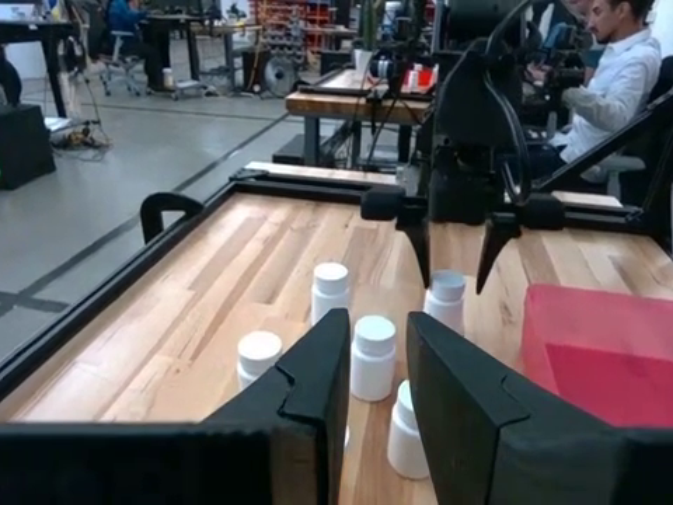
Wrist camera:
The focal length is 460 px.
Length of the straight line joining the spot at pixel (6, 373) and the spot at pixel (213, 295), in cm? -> Straight line: 21.5 centimetres.
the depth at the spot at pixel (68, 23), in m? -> Roughly 3.605 metres from the viewpoint.
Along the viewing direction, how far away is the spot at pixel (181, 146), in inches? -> Maybe 154.8 inches.
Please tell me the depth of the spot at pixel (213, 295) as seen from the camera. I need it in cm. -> 55.3 centimetres from the camera.
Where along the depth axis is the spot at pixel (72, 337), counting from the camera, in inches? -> 18.7 inches or so.
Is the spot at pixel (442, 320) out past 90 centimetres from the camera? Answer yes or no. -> no
